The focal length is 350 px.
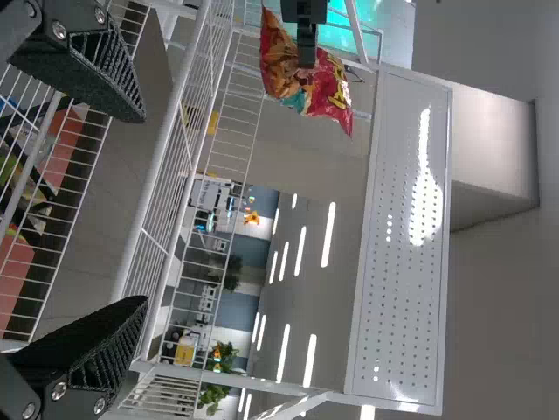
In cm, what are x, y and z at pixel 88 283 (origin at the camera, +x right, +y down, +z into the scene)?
(-40.5, 15.7, 71.0)

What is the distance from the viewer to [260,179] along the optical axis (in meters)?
2.40

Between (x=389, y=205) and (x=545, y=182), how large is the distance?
1.80 meters

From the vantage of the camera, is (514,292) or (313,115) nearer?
(313,115)

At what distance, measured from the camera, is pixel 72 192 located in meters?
0.60

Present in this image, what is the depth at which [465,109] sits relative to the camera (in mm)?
2072

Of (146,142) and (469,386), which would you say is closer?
(146,142)

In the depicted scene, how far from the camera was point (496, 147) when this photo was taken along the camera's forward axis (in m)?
2.03

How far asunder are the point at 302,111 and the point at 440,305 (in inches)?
18.07

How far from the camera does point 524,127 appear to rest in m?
2.10

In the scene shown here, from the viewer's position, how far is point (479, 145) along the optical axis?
2.01 m

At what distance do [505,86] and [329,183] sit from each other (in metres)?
1.53

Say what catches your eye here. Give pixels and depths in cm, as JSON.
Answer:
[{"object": "snack bag", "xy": [337, 93], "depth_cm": 58.3}]

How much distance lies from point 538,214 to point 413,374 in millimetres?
1823

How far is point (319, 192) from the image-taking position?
2449 mm

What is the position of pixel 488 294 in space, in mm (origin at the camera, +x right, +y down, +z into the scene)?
(1315, 555, 2188)

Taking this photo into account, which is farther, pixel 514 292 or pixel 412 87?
pixel 514 292

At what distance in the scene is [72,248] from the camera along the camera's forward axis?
0.61 m
